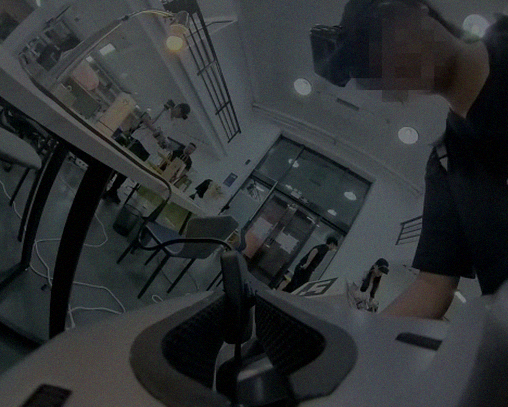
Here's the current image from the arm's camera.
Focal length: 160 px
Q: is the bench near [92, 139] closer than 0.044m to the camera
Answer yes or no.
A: no
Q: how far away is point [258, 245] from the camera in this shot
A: 4.60m
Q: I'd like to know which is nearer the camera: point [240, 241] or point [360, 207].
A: point [240, 241]
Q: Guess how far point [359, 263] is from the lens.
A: 3.82m
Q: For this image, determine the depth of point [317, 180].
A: 5.08m
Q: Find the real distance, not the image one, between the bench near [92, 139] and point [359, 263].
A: 4.99m
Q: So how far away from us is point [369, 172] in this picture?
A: 4.58m
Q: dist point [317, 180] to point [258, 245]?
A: 2.75m
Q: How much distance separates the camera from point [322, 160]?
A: 5.28m
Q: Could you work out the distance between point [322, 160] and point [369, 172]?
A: 1.53m
